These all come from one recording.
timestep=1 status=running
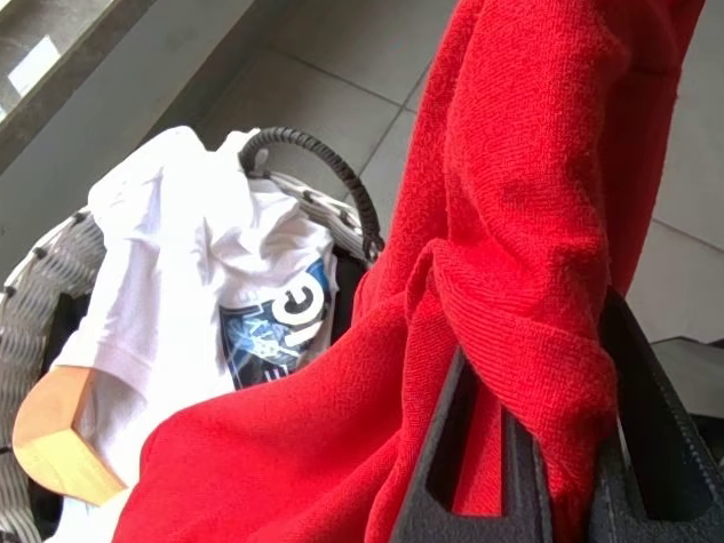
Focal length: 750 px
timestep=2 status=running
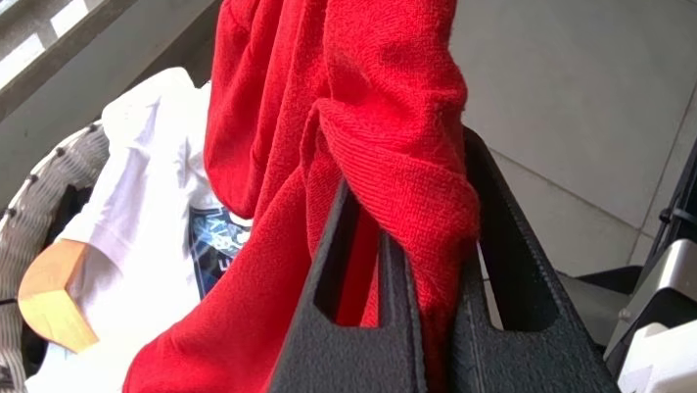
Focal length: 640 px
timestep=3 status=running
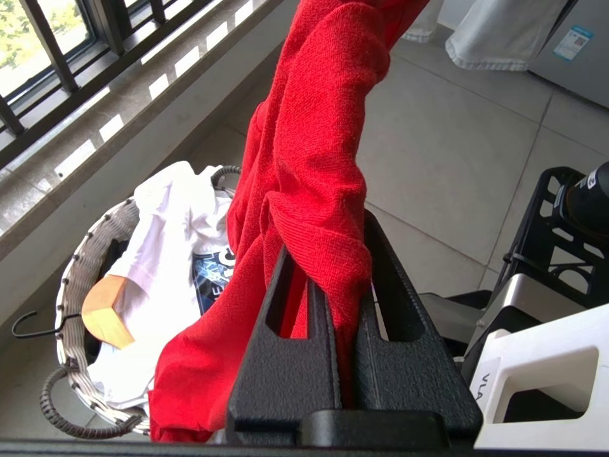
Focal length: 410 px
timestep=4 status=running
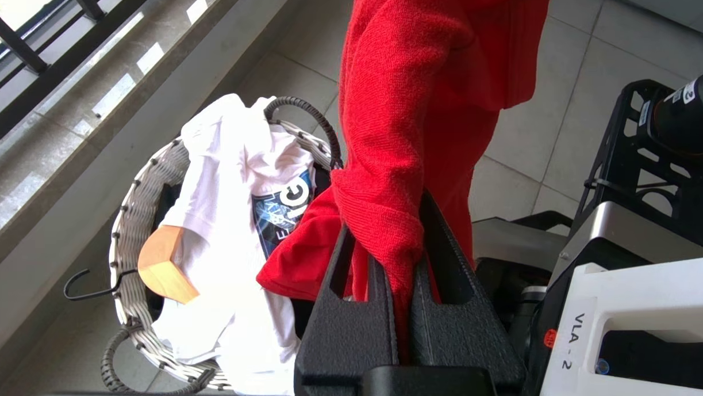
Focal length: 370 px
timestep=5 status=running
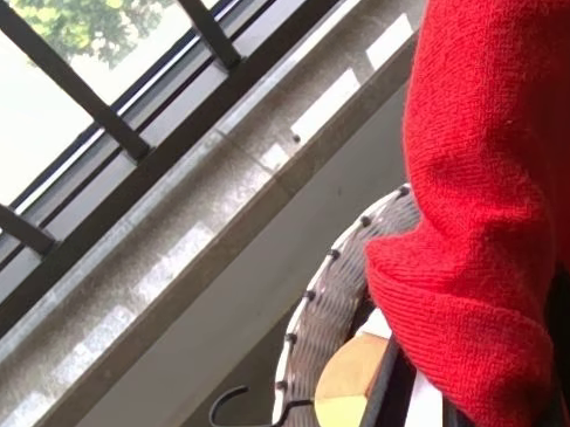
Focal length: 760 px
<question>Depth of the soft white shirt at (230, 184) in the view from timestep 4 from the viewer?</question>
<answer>Close to 55 centimetres.</answer>
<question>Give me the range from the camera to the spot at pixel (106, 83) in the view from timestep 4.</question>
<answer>That's 66 centimetres.</answer>
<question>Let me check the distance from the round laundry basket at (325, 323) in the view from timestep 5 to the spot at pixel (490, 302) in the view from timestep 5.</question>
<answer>58 centimetres or so.</answer>
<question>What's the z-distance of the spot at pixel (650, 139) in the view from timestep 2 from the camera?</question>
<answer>That's 120 centimetres.</answer>
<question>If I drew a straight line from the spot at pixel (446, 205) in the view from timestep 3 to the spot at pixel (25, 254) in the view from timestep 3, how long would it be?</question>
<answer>Somewhere around 103 centimetres.</answer>
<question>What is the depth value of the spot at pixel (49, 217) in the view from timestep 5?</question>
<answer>The depth is 80 centimetres.</answer>
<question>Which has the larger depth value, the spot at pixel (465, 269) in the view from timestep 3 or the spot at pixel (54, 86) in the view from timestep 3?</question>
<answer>The spot at pixel (465, 269) in the view from timestep 3, it's more distant.</answer>
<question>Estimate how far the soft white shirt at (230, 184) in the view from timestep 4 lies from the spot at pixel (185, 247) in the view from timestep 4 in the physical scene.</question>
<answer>About 11 centimetres.</answer>
